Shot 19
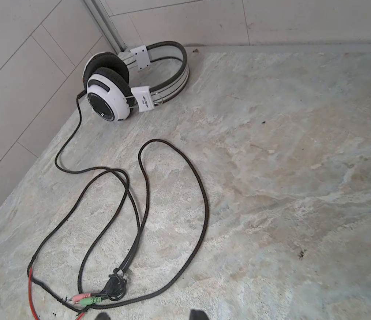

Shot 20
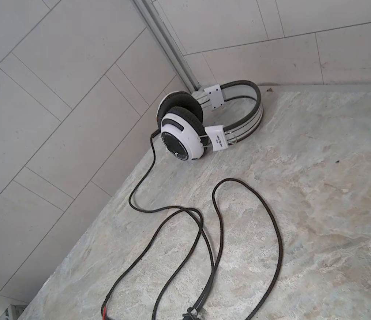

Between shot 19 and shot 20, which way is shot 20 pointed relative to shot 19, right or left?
left
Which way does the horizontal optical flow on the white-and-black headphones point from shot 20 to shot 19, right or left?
left
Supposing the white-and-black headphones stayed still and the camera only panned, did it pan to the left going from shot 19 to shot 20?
yes
